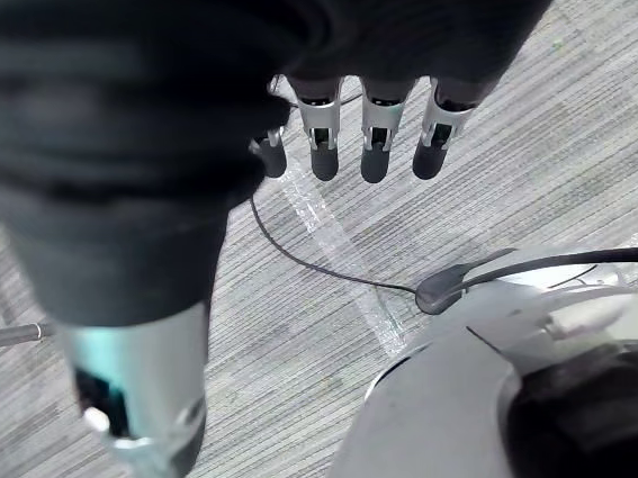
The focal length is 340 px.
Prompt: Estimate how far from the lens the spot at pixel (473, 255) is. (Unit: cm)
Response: Around 58.2 centimeters.

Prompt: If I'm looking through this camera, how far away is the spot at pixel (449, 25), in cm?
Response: Roughly 6.9 centimeters.

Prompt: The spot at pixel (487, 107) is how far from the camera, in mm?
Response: 582 millimeters.

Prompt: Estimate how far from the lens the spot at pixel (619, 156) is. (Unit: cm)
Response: About 53.2 centimeters.

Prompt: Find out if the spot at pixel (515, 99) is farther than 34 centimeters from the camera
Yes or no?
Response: Yes.

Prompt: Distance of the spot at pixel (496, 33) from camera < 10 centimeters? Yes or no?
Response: Yes.

